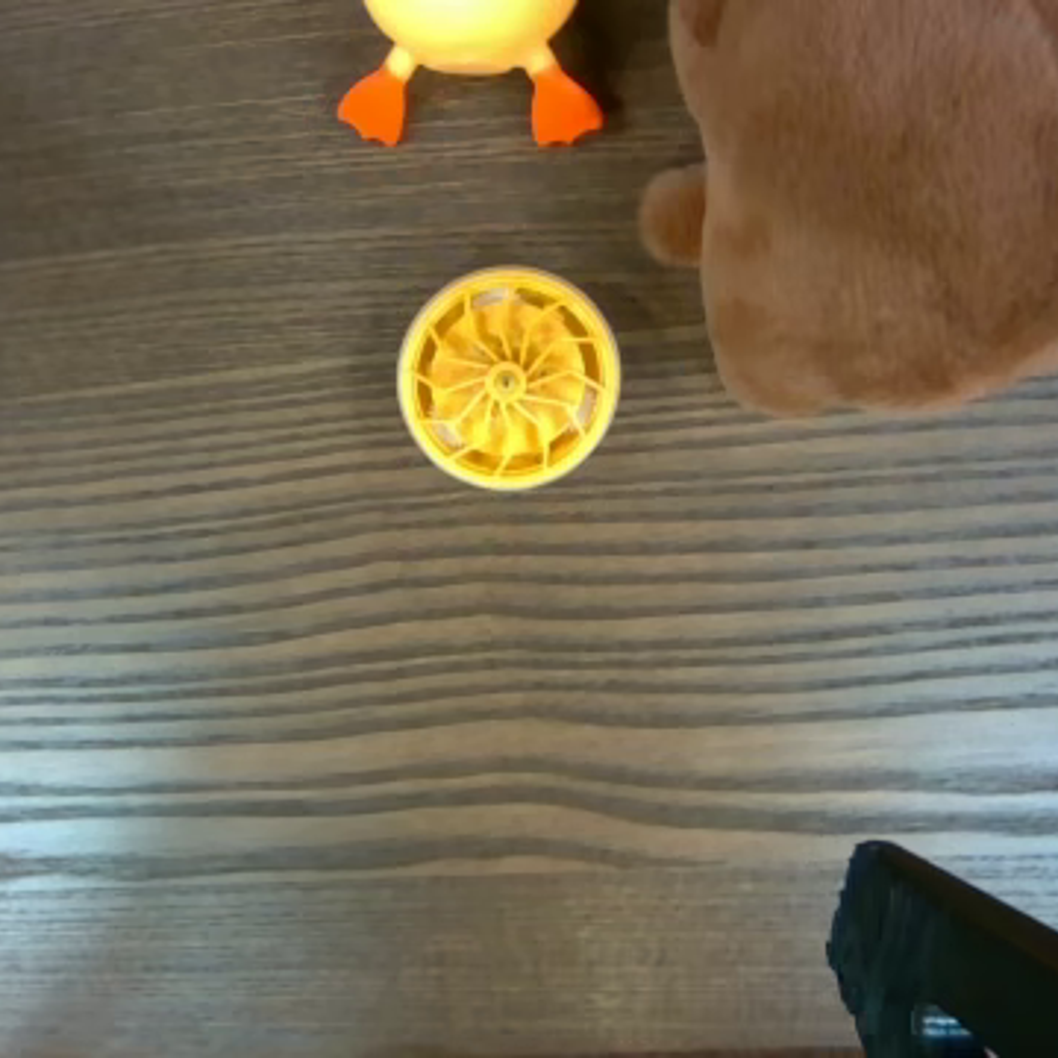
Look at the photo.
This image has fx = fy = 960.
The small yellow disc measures 5.0 cm across.
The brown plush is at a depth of 15.5 cm.
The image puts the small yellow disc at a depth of 21.9 cm.
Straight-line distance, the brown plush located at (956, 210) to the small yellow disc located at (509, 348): 9.2 cm.
